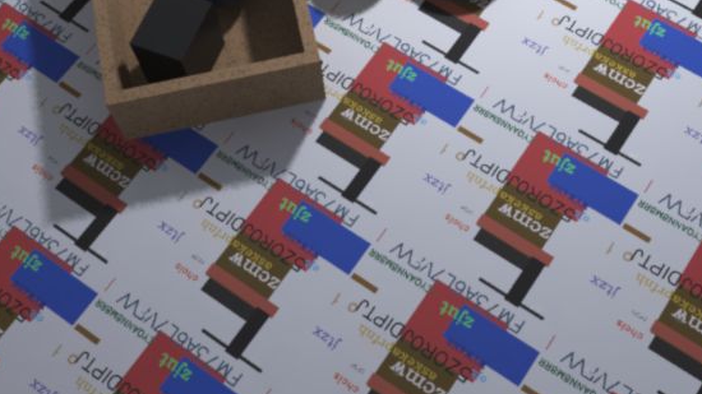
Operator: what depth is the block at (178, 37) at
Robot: 91 centimeters
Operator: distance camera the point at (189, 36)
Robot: 91 centimeters
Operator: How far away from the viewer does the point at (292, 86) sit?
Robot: 93 centimeters
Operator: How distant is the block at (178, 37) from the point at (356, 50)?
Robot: 18 centimeters
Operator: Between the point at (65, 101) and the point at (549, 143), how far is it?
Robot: 48 centimeters
